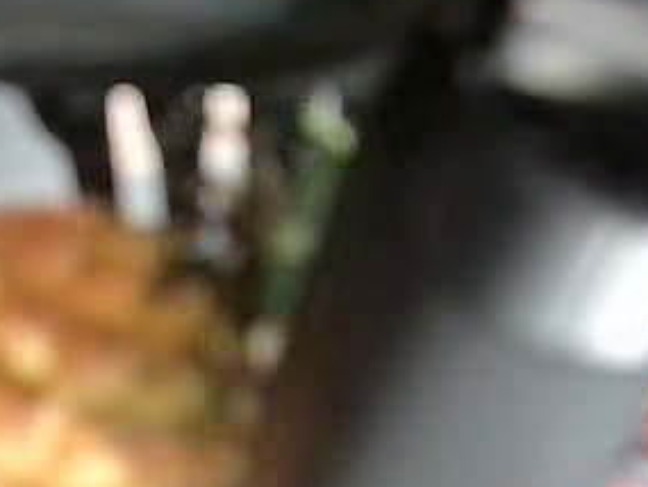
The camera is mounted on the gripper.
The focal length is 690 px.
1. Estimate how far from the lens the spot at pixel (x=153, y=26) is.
I'd say 5.8 centimeters.
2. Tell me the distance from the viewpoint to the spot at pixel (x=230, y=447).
About 13.4 centimeters from the camera.
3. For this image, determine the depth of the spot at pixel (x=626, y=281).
Approximately 5.1 centimeters.
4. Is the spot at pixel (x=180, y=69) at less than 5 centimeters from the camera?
no
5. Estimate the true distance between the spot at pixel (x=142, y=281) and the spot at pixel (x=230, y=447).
About 3.8 centimeters.
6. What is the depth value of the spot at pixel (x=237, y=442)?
Maybe 13.5 centimeters.
